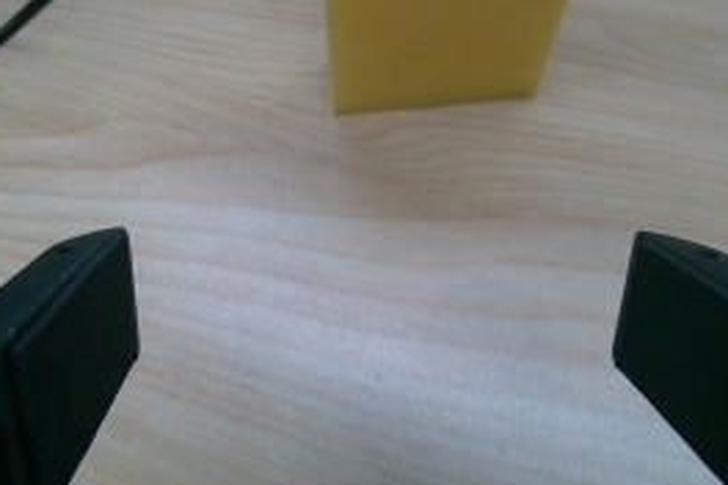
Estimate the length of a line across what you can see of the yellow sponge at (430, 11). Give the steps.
True span: about 6.6 cm
Opposite edges: (329, 11), (561, 11)
Apparent span = 561 - 329 = 232 px
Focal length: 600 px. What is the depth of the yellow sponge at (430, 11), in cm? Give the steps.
Distance = focal length * true span / apparent span = 600 * 6.6 / 232 = 17.1 cm
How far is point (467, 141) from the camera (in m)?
0.195
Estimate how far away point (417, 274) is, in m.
0.169
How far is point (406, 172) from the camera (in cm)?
18.9
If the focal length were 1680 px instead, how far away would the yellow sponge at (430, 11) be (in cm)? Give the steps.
Distance = focal length * true span / apparent span = 1680 * 6.6 / 232 = 47.8 cm
